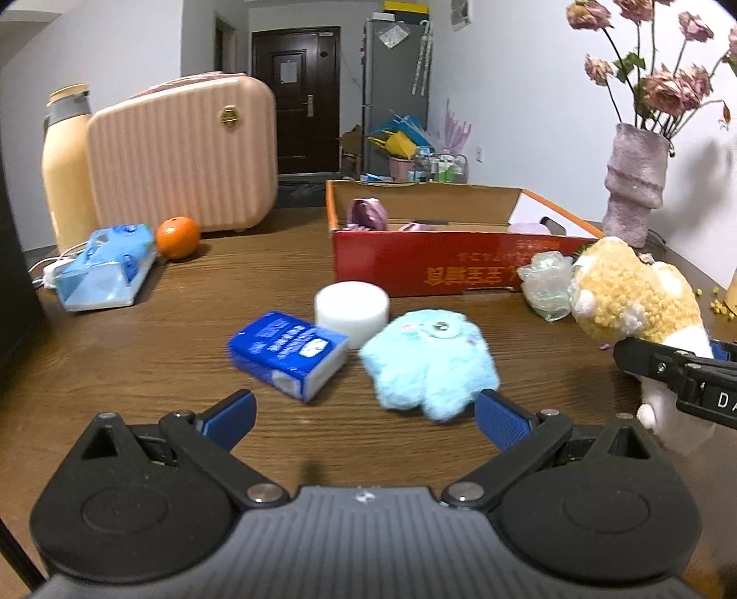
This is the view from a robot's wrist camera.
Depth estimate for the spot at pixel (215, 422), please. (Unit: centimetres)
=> 10.4cm
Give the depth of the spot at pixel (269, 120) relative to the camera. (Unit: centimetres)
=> 44.4cm
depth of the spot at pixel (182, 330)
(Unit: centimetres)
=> 28.9cm
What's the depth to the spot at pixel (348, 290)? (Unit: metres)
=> 0.289m
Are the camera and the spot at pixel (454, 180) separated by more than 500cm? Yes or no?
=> no
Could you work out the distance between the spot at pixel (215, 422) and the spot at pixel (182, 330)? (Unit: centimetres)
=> 22.2cm
